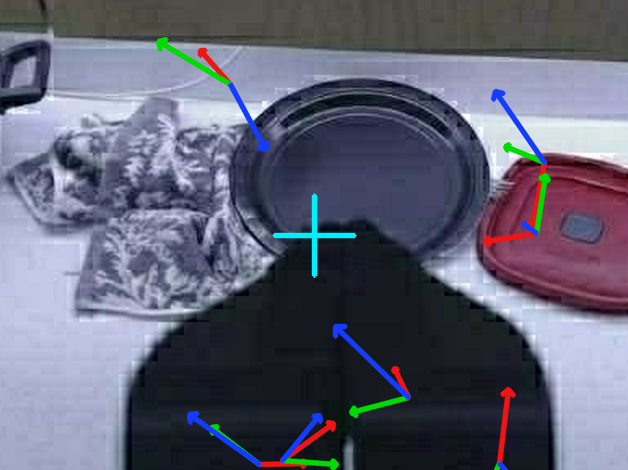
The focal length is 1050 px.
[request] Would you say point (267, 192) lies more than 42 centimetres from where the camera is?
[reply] yes
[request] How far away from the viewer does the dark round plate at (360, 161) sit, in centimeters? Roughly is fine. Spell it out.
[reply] eighty-eight centimetres
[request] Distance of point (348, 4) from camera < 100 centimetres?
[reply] yes
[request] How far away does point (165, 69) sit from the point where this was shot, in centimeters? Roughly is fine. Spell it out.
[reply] ninety-five centimetres
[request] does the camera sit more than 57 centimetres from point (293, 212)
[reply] yes
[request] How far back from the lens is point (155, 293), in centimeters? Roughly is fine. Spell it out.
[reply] eighty-one centimetres
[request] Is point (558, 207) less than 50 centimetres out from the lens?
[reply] no
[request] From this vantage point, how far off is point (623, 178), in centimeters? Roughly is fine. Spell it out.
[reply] eighty-five centimetres
